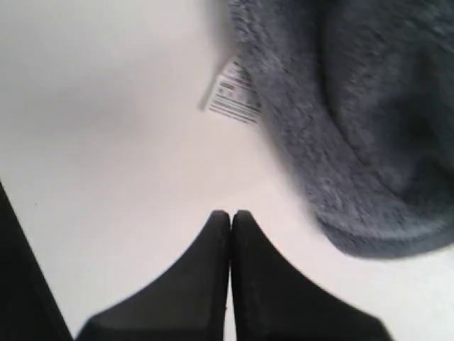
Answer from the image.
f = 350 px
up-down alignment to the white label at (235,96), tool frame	up by 4 centimeters
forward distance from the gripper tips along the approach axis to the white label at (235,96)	8 centimeters
